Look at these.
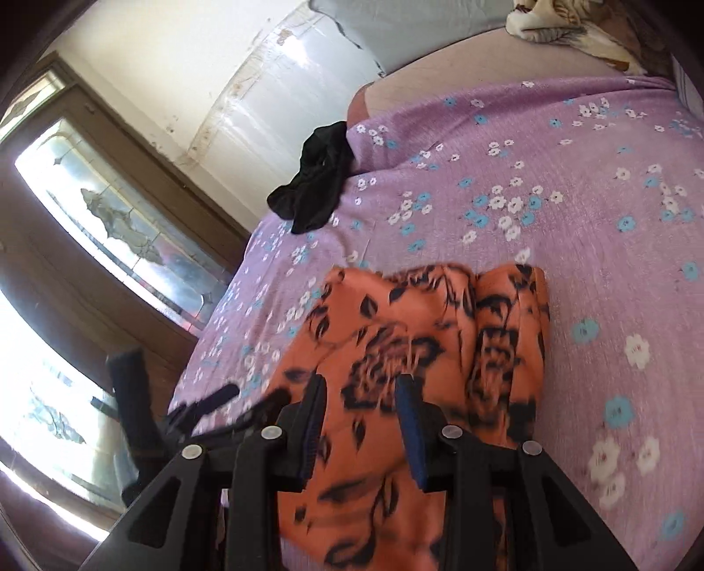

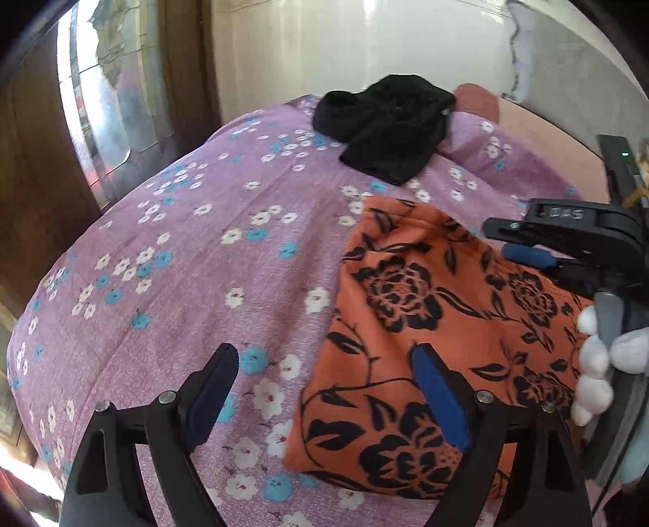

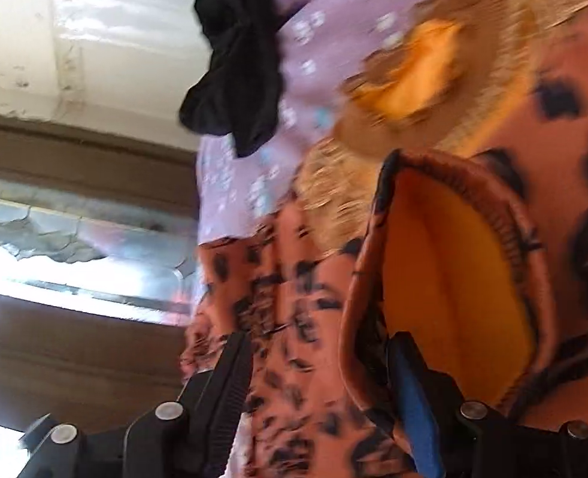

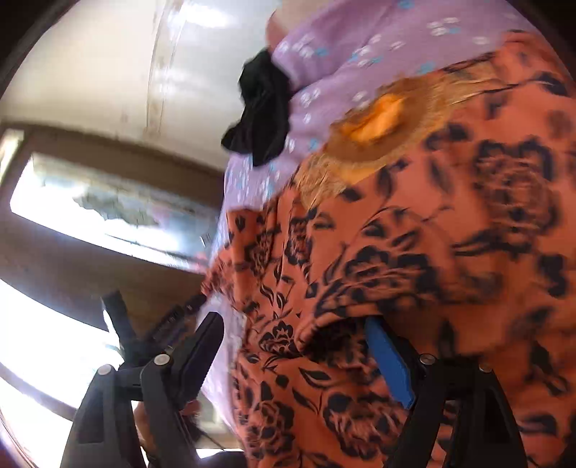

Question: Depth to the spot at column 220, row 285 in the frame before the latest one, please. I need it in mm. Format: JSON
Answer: {"value_mm": 349}

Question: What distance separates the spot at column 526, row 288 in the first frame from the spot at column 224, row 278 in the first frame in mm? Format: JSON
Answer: {"value_mm": 1241}

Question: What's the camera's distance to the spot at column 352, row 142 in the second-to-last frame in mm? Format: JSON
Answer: {"value_mm": 239}

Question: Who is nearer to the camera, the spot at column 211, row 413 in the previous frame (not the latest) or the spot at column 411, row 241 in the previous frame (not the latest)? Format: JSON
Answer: {"value": "spot at column 211, row 413 in the previous frame (not the latest)"}

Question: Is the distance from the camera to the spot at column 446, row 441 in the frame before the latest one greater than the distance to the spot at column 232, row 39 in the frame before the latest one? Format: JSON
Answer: {"value": false}

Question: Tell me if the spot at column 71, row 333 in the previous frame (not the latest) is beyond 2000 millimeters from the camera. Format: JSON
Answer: {"value": false}

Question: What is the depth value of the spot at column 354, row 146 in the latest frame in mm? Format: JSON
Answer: {"value_mm": 217}

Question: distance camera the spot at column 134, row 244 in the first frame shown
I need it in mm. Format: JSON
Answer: {"value_mm": 814}

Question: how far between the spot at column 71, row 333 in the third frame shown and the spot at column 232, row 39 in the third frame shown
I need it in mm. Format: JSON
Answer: {"value_mm": 893}

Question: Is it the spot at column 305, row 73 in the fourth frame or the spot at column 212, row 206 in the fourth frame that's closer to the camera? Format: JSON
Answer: {"value": "spot at column 305, row 73 in the fourth frame"}

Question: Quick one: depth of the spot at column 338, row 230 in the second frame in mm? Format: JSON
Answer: {"value_mm": 262}

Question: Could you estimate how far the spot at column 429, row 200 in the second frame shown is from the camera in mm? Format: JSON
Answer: {"value_mm": 320}

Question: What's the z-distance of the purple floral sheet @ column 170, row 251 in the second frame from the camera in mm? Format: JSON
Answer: {"value_mm": 237}

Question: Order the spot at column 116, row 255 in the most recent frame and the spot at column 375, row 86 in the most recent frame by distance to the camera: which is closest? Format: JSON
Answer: {"value": "spot at column 375, row 86 in the most recent frame"}

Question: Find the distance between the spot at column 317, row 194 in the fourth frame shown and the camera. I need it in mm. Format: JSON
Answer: {"value_mm": 242}

